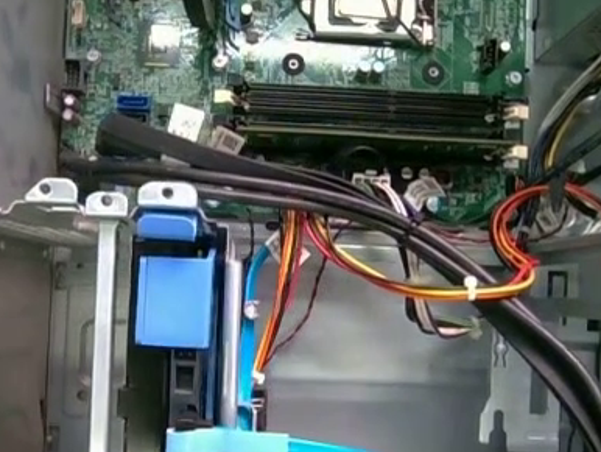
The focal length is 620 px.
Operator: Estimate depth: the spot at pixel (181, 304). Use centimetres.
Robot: 17.8 centimetres
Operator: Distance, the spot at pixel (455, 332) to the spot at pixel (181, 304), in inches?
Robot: 6.6 inches
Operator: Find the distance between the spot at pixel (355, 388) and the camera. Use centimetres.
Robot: 33.4 centimetres
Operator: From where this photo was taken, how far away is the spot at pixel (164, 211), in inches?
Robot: 7.2 inches
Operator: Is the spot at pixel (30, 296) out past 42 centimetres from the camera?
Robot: no
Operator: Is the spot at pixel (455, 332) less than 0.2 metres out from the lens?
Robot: no
